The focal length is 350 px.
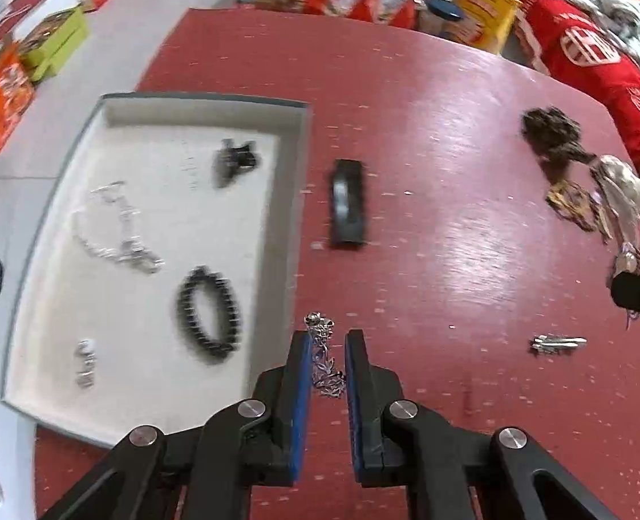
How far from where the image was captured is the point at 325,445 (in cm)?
21.8

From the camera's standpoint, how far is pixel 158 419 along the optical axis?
0.207 meters

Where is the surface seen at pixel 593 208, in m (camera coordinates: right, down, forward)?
(0.344, -0.063, 0.341)

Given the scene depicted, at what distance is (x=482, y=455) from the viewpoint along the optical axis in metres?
0.061

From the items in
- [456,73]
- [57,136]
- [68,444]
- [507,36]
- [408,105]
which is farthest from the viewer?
[507,36]

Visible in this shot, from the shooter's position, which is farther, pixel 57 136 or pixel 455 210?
pixel 57 136

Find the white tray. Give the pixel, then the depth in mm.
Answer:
(41,317), 215 mm

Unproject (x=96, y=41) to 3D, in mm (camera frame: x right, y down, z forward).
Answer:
(-1070, -1019, 1170)

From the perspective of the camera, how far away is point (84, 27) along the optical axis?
1.125 meters

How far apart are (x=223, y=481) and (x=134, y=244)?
243mm

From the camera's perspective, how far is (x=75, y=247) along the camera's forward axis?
0.243 metres

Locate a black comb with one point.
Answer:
(349, 203)

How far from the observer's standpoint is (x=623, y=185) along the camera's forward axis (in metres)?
0.342

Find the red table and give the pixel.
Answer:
(440, 134)

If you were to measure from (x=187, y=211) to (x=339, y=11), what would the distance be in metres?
0.608

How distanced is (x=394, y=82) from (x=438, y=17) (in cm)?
45.3

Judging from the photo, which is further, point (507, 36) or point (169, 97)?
point (507, 36)

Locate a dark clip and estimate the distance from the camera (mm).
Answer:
(235, 160), 277 mm

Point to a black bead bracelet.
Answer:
(210, 315)

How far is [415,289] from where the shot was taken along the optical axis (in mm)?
271

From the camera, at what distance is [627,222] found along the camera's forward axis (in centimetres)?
32.3

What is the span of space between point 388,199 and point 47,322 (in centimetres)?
30.9

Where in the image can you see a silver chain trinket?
(323, 363)
